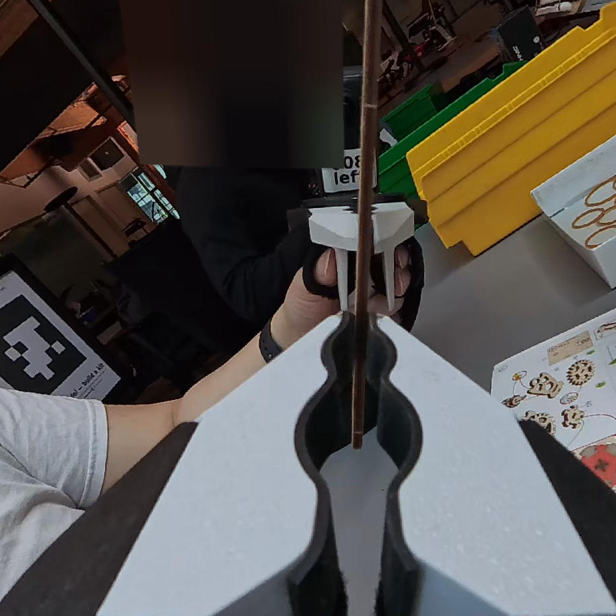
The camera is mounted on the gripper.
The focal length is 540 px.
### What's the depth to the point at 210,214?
111 centimeters

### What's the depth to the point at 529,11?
111 centimeters

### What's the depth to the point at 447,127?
69 centimeters

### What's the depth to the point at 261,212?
112 centimeters

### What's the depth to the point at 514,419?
9 centimeters

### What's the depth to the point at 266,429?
9 centimeters

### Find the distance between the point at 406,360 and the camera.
11 centimeters

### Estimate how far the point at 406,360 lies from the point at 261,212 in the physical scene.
104 centimeters

